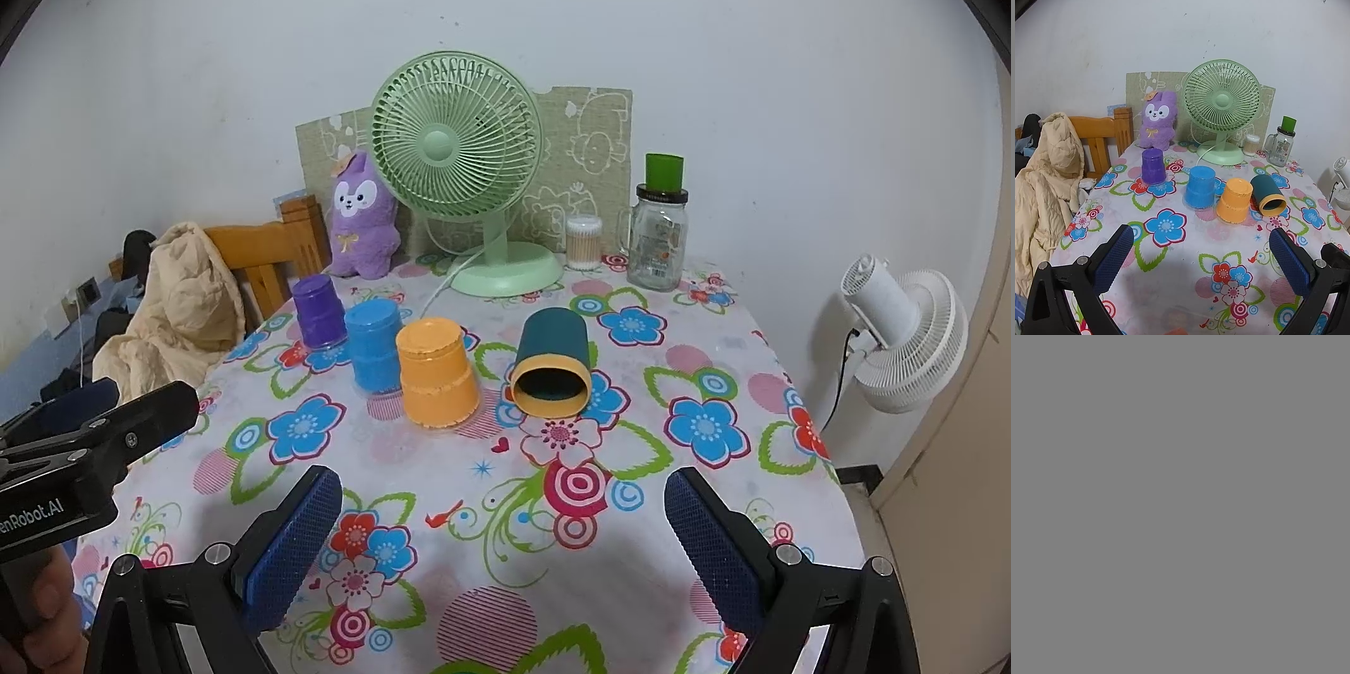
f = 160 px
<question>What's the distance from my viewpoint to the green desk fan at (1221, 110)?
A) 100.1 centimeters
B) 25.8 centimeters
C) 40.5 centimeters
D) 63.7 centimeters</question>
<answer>C</answer>
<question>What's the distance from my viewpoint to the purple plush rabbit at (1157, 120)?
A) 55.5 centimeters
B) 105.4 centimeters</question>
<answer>A</answer>
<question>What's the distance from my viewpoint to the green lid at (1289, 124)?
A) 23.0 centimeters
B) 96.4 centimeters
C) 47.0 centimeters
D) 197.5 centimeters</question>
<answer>C</answer>
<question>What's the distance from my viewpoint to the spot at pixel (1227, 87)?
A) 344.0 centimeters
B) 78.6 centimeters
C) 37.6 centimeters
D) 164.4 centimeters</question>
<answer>C</answer>
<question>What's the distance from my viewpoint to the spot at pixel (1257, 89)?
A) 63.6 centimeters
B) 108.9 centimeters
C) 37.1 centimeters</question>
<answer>C</answer>
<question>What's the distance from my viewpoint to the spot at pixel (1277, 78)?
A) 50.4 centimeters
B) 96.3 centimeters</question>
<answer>A</answer>
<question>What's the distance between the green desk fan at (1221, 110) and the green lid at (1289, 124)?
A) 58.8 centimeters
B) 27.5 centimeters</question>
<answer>B</answer>
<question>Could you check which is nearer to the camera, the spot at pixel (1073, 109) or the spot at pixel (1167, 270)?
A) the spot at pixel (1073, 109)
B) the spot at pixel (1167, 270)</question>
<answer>B</answer>
